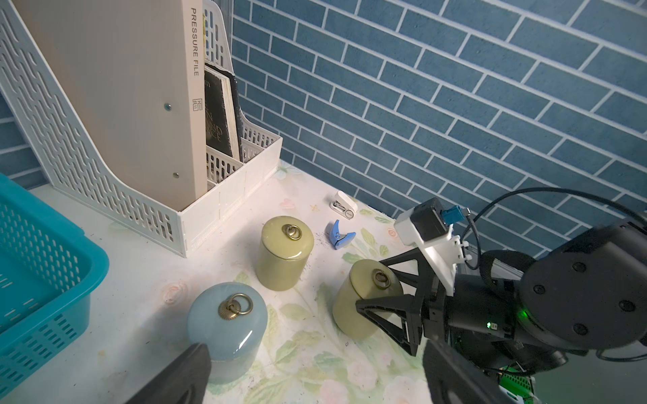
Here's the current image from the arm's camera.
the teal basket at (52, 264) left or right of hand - left
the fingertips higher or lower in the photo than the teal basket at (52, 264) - lower
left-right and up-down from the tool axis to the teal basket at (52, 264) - 29.7cm left and 7.1cm down
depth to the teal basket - 25.4cm
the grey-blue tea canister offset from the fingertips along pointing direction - 10.1cm
